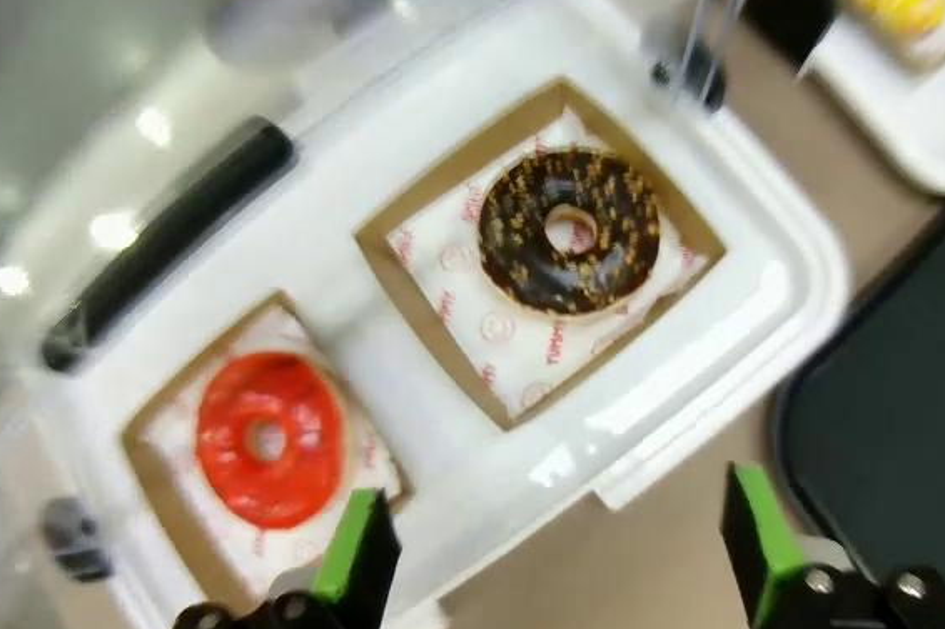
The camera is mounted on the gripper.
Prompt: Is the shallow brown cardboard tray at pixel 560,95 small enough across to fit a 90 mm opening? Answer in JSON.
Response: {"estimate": false}

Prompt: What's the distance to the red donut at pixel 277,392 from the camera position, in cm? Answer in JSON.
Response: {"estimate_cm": 28.9}

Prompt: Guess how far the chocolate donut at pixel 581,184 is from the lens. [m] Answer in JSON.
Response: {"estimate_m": 0.292}

